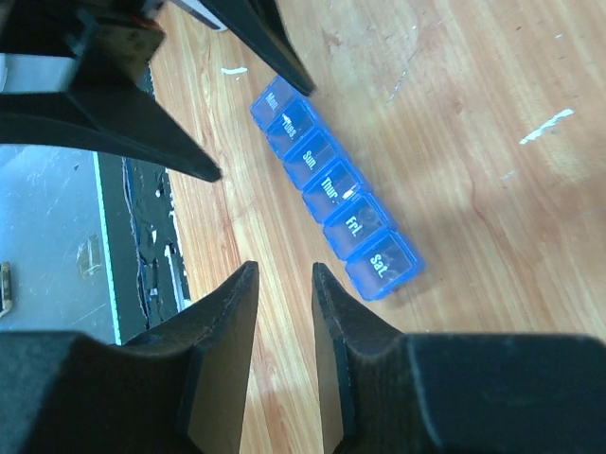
[request] Does a 2 centimetres opening suffice to grasp the blue pill-organizer strip at <382, 259> across its width?
A) No
B) Yes
[reply] A) No
[request] Depth to the blue pill-organizer strip at <382, 259>, please.
A) 9.8 centimetres
B) 4.5 centimetres
C) 45.3 centimetres
D) 21.0 centimetres
[reply] D) 21.0 centimetres
